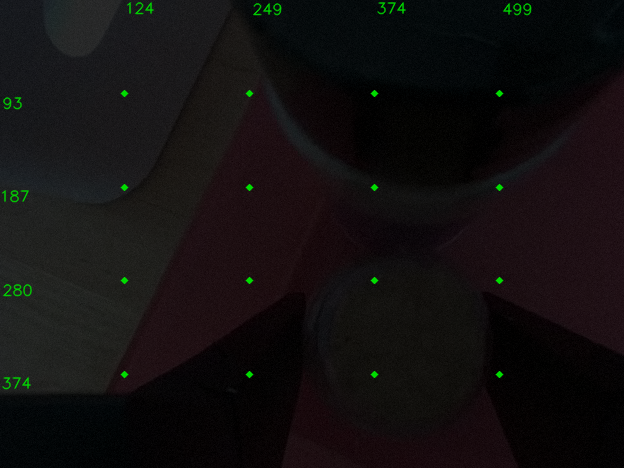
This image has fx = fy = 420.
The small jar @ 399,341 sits 2.6 cm from the gripper's fingertips.
